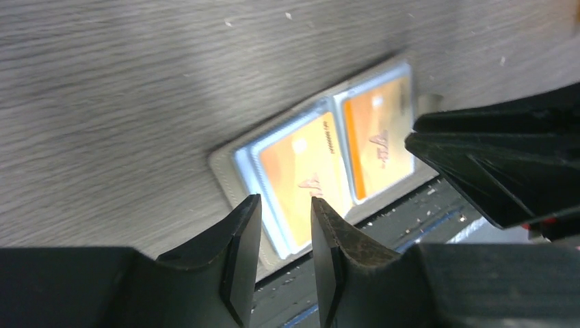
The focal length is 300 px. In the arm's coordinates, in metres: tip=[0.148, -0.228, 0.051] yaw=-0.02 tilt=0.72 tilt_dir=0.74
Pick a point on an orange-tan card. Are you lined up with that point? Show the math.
Orange-tan card: pixel (301, 160)
Where the gripper would land if lowered vertically: (254, 177)
Gap right in the picture ≈ 0.031 m
Gap up in the picture ≈ 0.006 m
Picture right, in the arm's axes = (cos(yaw), sin(yaw)) = (cos(-0.02), sin(-0.02)) = (1.000, -0.020)
Picture up, in the arm's axes = (-sin(yaw), cos(yaw)) = (0.020, 1.000)
Move = gap right × picture right + gap up × picture up = 0.031 × (1.000, -0.020) + 0.006 × (0.020, 1.000) = (0.031, 0.005) m
New position = tip + move = (0.148, -0.228) + (0.031, 0.005) = (0.179, -0.223) m
Length of the move = √(0.031² + 0.005²) = 0.031 m
Lined up (within 0.02 m)? 0.031 ≥ 0.02, so no
